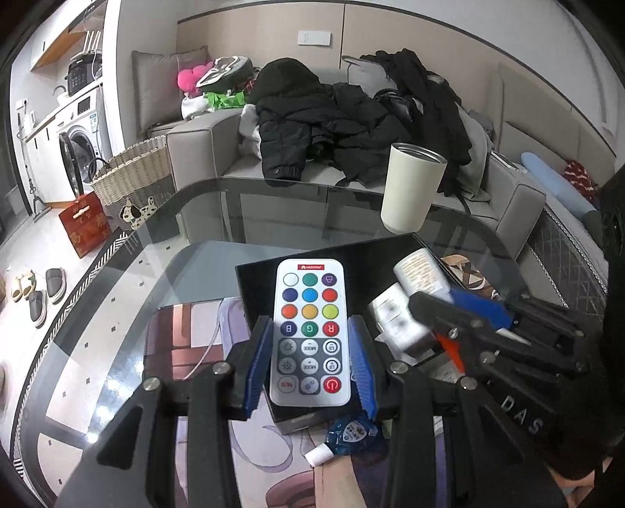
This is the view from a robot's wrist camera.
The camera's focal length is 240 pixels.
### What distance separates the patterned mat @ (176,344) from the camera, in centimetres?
roughly 19.1cm

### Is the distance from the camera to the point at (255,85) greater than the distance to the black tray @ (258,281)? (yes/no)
yes

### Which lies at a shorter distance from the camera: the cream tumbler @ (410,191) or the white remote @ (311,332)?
the white remote

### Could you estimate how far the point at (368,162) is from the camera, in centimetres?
roughly 67.8cm

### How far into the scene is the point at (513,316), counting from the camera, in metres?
roughly 0.100m

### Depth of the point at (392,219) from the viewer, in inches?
roughly 13.2in

